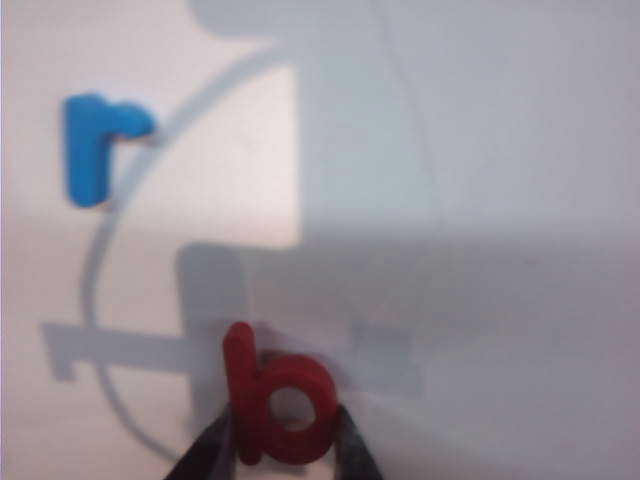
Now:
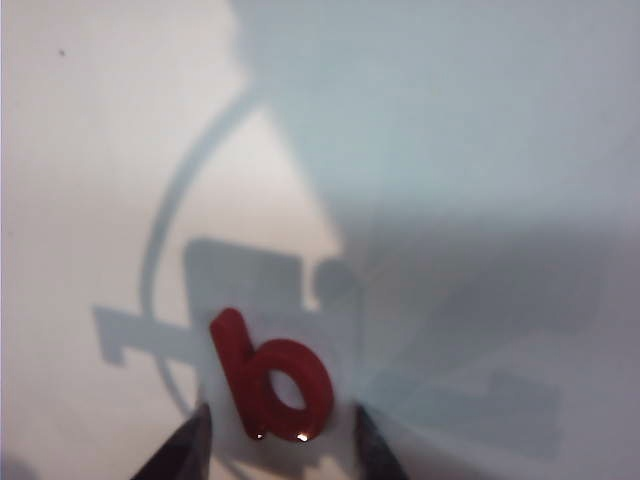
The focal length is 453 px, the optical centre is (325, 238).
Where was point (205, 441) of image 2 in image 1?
on the gripper
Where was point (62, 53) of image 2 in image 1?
out of view
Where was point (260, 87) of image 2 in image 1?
out of view
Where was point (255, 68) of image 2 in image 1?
out of view
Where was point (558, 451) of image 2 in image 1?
out of view
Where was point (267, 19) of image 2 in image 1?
out of view
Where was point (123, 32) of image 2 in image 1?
out of view
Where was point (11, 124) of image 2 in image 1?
out of view
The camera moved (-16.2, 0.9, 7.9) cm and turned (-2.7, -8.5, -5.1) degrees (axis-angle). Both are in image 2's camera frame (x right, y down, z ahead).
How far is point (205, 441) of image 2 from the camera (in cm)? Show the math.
Same point in image 1: it moves with the camera, so can't triangulate
Estimated depth ~ 8.8 cm
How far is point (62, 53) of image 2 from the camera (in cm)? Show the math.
Same point in image 1: out of view, so can't triangulate
Estimated depth ~ 8.7 cm
